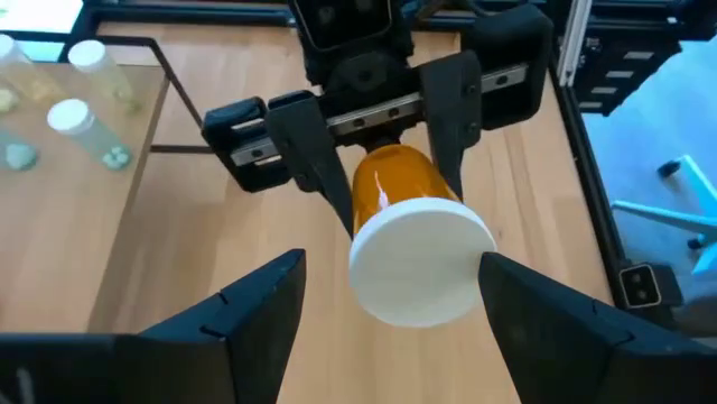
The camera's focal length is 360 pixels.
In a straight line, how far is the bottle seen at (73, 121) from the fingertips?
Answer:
26.5 centimeters
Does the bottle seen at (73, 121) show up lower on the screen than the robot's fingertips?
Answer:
no
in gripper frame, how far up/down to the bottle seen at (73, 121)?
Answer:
up: 2.5 centimeters
